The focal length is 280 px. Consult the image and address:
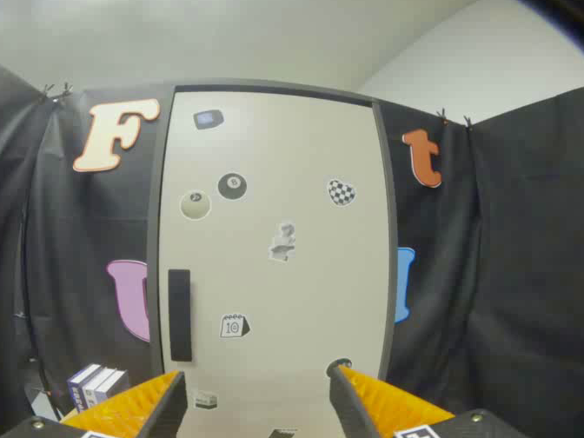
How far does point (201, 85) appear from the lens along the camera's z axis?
1.450 ft

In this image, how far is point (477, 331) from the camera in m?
0.839

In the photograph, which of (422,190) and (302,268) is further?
(422,190)

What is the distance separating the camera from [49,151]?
2.465ft

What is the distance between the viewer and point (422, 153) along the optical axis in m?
0.986

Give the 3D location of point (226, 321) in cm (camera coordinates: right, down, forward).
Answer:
(-9.2, 16.6, 37.1)

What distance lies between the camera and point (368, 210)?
0.453m

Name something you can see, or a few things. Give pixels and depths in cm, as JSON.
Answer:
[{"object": "shut cabinet", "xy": [271, 286], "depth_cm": 39.6}]

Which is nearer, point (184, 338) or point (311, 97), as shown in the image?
point (184, 338)

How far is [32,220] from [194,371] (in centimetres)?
87.5

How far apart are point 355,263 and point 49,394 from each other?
1.176 meters

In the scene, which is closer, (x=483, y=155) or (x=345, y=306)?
(x=345, y=306)

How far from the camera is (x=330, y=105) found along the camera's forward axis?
1.579 feet

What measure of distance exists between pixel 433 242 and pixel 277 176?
0.752 metres

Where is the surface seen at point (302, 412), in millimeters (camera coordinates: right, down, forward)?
(28, 363, 369)

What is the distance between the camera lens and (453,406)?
2.618 feet

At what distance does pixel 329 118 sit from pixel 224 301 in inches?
15.26

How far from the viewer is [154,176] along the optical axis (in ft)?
1.277
